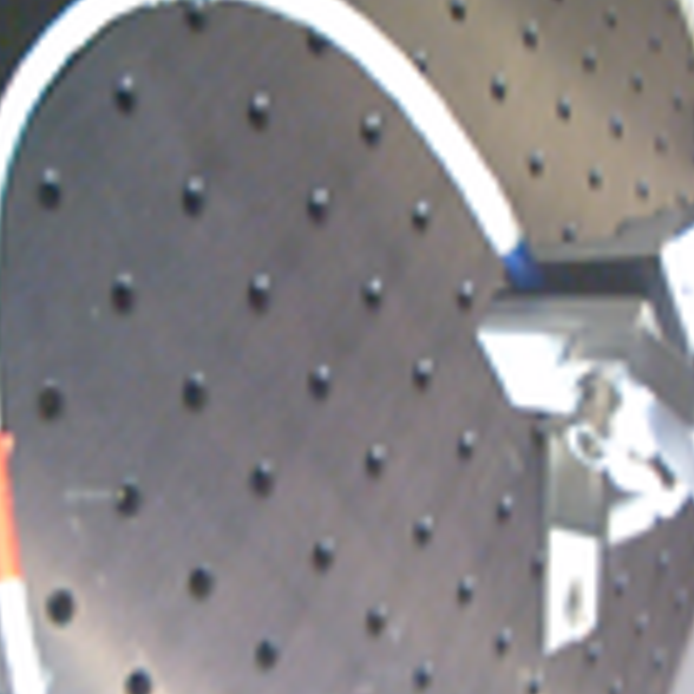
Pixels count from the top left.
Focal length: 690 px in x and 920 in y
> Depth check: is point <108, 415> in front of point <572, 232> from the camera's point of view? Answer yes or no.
yes
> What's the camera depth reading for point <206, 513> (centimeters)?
16.4 centimetres
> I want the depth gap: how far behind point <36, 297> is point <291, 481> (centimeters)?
3.6 centimetres
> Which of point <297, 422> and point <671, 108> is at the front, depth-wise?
point <297, 422>
